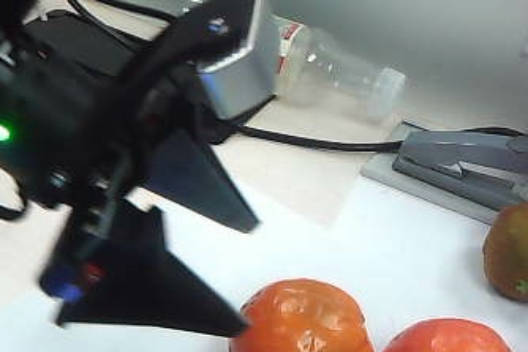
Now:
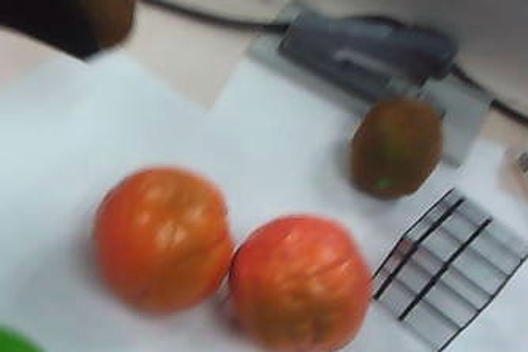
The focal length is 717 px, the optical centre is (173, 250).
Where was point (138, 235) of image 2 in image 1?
[277, 345]
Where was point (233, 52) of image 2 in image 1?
[347, 174]
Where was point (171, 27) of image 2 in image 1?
[284, 156]
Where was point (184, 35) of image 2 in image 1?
[298, 162]
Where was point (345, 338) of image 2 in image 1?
out of view
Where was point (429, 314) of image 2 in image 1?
out of view
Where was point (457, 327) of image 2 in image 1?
out of view
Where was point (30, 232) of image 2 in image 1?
out of view
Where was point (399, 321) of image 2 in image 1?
out of view
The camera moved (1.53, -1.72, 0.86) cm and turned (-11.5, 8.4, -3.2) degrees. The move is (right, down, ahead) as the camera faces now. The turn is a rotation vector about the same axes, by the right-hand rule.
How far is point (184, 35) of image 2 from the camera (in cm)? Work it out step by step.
Match in image 1: (298, 162)
Lens distortion: small
Without the rotation = (298, 162) rotated by (11.5, -8.4, 3.2) degrees = (203, 17)
Parallax in x = 203 − 184 = 19 px
Pixels from centre = 203 − 173 = 30 px
Depth = (focal length × move right − pixels from centre × move ahead) ÷ parallax = (717 × 1.53 − 30 × 0.86) ÷ 19 = (1097.01 − 25.8) ÷ 19 = 1071.21 ÷ 19 = 56.4 cm
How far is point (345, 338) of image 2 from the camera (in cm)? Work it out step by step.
Match in image 1: out of view, so can't triangulate
Estimated depth ≈ 37.2 cm
